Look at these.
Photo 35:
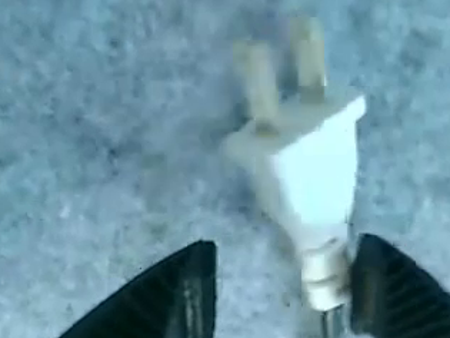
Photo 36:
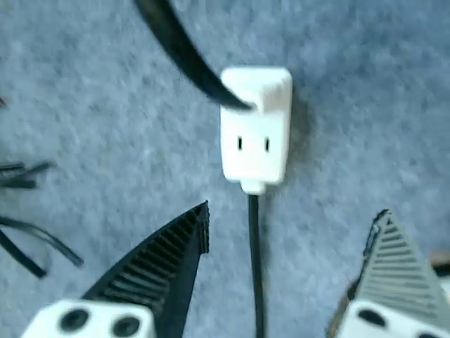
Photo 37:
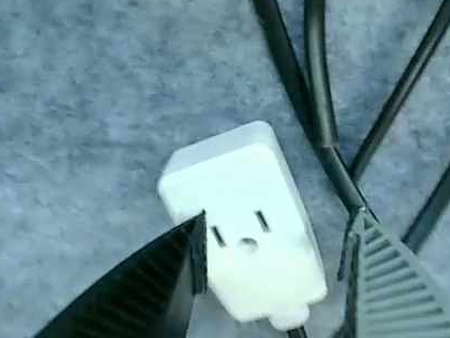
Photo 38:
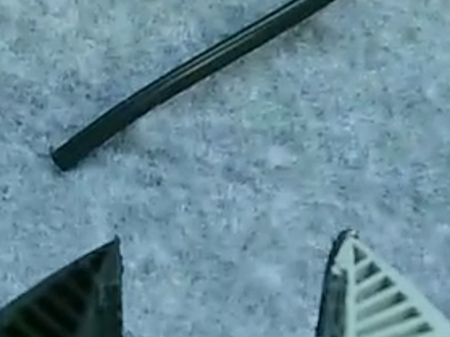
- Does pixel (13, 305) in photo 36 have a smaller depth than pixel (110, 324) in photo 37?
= No.
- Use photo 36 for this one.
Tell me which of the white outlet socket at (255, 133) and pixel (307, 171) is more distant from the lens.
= pixel (307, 171)
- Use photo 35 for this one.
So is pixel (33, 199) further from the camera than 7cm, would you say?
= Yes.
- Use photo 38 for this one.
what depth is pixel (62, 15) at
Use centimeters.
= 15
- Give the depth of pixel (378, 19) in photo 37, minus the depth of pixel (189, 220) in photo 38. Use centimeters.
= -3
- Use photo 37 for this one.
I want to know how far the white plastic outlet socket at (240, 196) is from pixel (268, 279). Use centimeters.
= 3
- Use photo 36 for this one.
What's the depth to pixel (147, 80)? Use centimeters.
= 15
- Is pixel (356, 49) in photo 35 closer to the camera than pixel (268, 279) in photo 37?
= Yes.
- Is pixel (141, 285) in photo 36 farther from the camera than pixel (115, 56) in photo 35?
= No.
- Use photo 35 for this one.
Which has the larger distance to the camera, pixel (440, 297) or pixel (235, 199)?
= pixel (235, 199)
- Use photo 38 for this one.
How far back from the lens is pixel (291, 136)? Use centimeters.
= 15
